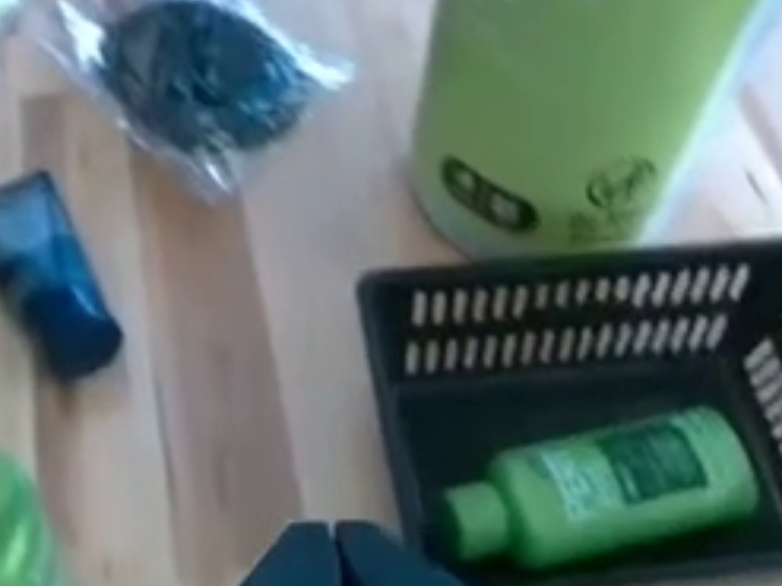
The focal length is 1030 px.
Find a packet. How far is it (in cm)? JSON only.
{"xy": [210, 83], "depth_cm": 43.7}
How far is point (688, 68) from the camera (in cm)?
30.2
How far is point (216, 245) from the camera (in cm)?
40.2
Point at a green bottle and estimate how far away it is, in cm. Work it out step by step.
Position in the image: (647, 479)
Opposite edges: (445, 528), (748, 460)
Apparent size = √((748 - 445)² + (528 - 460)²) = 311 px
Actual size ≈ 9.9 cm
Depth = focal length · actual size / apparent size = 1030 · 9.9 / 311 = 32.8 cm
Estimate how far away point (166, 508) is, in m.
0.343
